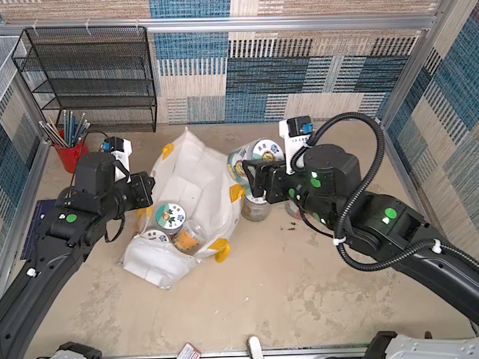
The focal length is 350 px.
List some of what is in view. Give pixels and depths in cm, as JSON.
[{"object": "black mesh shelf rack", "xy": [101, 78], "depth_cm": 111.5}, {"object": "pens in cup", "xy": [68, 134], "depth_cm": 106.4}, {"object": "white clip on rail", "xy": [257, 355], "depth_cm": 76.0}]
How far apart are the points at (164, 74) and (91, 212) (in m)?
0.648
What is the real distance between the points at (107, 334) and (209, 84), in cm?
76.5
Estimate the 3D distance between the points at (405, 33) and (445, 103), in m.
0.227
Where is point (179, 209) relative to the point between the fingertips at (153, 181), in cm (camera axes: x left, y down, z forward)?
-4.8, 8.0, 14.2
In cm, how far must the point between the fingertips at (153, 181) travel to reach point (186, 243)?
18.8
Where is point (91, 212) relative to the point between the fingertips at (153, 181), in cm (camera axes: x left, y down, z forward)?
7.3, 3.8, -20.3
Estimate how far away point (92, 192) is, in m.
0.567
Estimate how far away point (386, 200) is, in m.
0.487
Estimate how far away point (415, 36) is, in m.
1.025
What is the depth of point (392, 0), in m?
0.934
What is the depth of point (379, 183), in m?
1.080
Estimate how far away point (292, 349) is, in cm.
81.7
